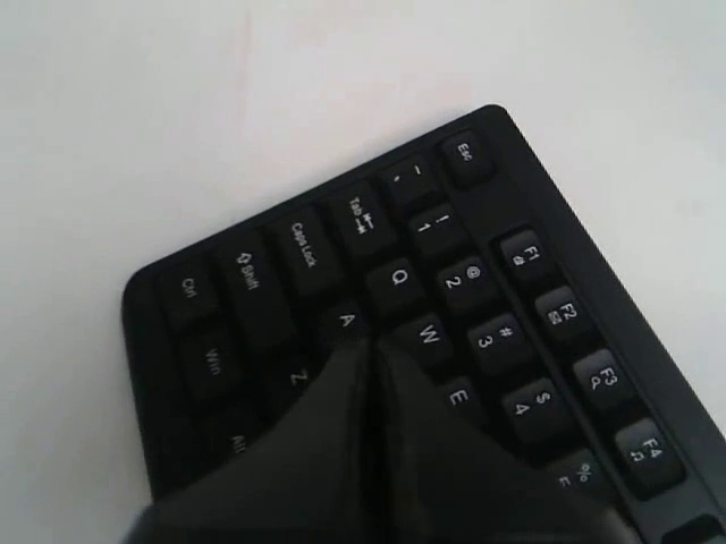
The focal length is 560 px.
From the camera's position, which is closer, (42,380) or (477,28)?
(42,380)

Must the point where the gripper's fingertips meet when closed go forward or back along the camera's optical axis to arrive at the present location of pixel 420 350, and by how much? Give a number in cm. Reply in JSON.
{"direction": "forward", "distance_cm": 3.5}

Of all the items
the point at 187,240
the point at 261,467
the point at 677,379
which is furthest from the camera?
the point at 187,240

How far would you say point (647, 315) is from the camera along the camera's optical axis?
175 millimetres

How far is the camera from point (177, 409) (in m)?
0.162

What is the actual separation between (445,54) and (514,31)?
2.8 centimetres

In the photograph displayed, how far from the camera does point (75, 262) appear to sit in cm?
19.8

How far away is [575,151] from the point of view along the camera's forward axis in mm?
197

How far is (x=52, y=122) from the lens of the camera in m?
0.222

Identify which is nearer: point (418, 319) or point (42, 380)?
point (418, 319)

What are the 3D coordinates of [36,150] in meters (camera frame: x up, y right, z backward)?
(0.038, -0.126, -0.218)

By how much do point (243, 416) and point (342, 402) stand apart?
0.080 m

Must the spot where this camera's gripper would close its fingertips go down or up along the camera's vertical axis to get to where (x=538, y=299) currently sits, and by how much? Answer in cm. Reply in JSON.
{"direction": "up", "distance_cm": 2.0}

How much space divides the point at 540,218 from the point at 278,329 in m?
0.084

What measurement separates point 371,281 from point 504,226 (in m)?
0.043

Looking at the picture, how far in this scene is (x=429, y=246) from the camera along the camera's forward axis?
167 mm

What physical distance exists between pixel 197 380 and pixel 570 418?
0.103 meters

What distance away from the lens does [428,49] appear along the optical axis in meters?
0.219

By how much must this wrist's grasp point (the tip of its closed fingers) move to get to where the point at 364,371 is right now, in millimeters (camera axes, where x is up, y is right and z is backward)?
(12, -1, 22)

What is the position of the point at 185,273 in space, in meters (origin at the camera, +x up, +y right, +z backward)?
(-0.008, -0.056, -0.176)

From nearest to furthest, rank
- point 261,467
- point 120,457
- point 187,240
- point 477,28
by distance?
point 261,467
point 120,457
point 187,240
point 477,28

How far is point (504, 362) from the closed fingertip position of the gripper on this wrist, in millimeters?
48

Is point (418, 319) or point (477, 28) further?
point (477, 28)

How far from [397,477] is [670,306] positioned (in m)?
0.143

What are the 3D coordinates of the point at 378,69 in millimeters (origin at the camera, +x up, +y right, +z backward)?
(70, 6, -218)

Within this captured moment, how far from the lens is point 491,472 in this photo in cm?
6.5

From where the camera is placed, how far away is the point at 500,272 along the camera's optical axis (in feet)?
0.529
